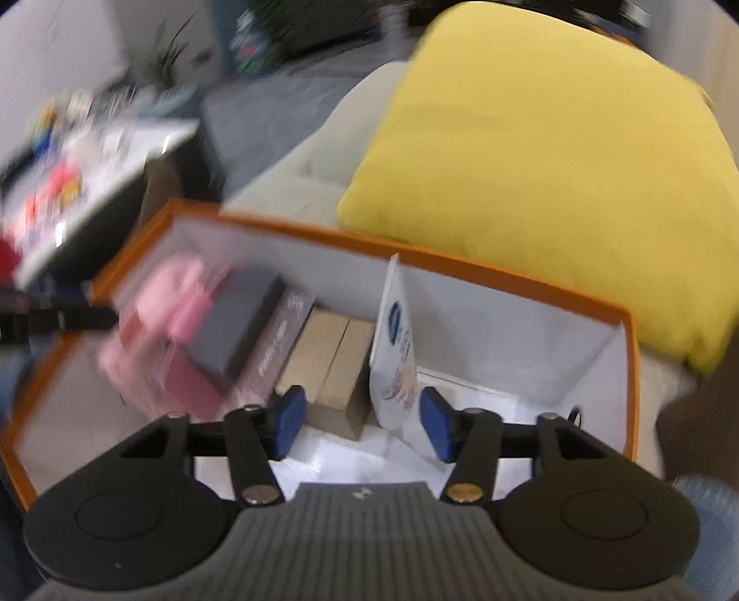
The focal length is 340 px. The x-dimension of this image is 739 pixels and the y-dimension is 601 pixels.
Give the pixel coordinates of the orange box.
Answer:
(632, 384)

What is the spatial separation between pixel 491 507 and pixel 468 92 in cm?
32.6

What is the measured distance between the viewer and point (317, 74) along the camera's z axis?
6.883ft

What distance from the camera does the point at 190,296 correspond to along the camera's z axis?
206 mm

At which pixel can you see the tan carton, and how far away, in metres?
(331, 365), 0.188 metres

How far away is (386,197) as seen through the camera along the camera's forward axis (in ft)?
1.028

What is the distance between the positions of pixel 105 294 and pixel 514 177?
12.29 inches

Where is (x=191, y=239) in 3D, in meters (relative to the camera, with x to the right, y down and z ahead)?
(-0.131, -0.046, 0.234)

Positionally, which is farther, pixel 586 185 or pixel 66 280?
pixel 66 280

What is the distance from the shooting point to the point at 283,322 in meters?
0.209

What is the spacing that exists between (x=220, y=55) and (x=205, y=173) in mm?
2231

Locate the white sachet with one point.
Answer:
[395,351]

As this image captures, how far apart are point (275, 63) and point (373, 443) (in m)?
2.967

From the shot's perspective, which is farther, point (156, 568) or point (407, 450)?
point (407, 450)

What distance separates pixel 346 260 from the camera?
188 millimetres

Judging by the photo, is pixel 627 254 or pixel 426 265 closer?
pixel 426 265

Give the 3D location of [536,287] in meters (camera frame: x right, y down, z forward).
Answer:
(0.079, -0.007, 0.155)

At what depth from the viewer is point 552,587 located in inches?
1.22

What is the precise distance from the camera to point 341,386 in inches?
7.05

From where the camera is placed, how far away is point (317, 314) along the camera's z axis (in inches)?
8.27
